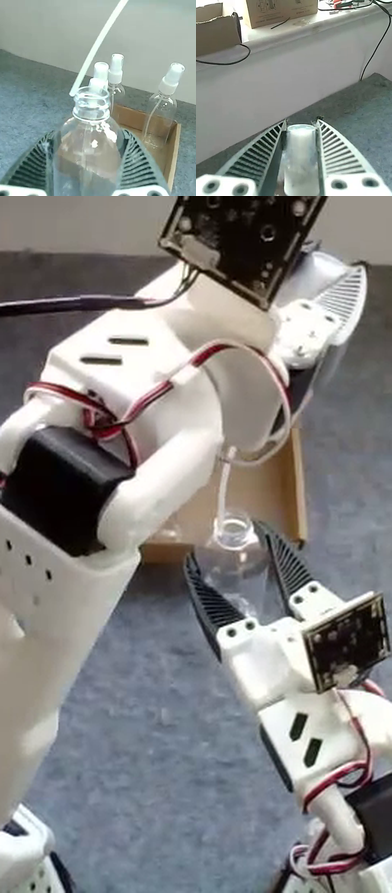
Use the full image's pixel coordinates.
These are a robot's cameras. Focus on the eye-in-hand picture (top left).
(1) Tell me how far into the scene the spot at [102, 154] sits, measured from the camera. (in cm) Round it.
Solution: 10 cm.
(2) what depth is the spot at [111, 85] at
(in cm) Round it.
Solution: 28 cm.
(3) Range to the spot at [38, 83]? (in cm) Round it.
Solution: 49 cm.
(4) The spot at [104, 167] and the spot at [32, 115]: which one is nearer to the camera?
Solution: The spot at [104, 167].
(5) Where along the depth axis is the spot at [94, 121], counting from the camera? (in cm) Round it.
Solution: 11 cm.
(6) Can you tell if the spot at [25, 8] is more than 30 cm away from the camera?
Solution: Yes.
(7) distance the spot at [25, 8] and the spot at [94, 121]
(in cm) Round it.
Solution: 58 cm.
